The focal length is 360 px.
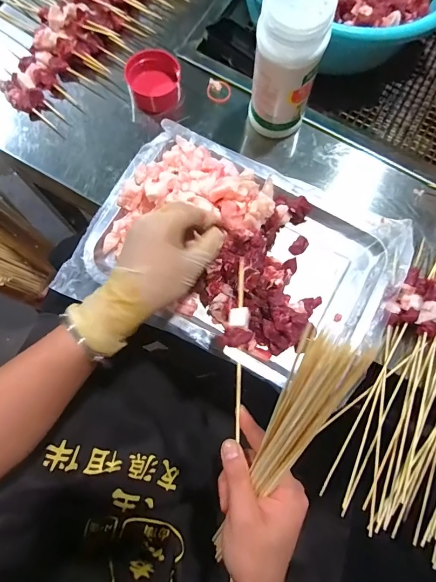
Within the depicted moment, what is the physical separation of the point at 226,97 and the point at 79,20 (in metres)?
0.201

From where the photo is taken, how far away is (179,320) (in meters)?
0.373

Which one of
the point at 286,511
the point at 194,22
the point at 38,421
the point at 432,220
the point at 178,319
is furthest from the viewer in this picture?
the point at 194,22

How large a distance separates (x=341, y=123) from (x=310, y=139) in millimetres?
52

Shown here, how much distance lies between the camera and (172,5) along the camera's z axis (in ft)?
1.621

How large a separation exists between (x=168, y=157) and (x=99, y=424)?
323 millimetres

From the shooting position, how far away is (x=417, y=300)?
1.237ft

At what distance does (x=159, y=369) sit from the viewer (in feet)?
1.739

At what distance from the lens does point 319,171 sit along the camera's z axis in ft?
1.450

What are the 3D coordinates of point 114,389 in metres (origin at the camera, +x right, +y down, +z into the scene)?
(-0.131, 0.125, 0.457)

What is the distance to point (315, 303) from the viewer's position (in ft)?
1.277

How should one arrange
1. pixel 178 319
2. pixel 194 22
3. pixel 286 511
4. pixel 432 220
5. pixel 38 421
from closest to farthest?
pixel 286 511 < pixel 38 421 < pixel 178 319 < pixel 432 220 < pixel 194 22

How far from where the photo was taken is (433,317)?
356 millimetres

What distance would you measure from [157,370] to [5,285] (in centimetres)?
33.1

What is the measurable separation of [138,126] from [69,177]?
0.106 metres

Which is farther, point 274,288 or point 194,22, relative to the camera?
point 194,22

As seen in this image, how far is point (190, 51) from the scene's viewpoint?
461mm

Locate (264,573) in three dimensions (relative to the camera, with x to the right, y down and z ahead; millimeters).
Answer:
(33, 201, 256)

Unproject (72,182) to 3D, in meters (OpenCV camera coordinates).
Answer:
(-0.172, -0.127, 0.423)

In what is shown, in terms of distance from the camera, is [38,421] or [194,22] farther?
[194,22]

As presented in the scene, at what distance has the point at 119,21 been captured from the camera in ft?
1.517

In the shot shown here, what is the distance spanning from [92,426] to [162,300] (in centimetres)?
22.2
